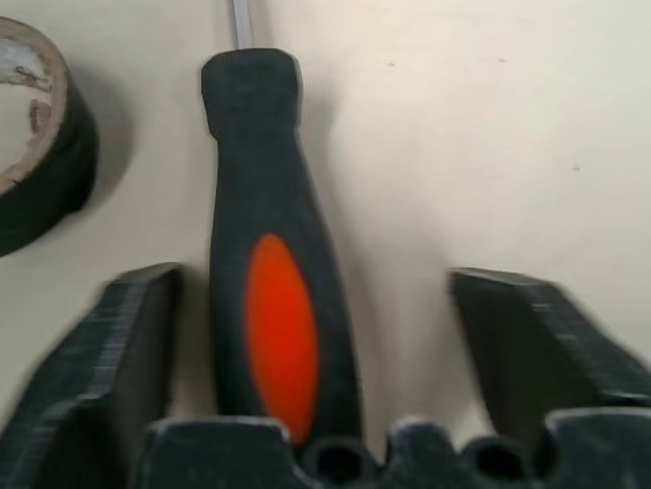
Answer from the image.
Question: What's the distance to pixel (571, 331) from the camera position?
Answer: 7.4 cm.

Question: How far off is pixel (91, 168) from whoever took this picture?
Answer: 11.3 cm.

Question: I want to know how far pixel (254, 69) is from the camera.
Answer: 10.9 cm.

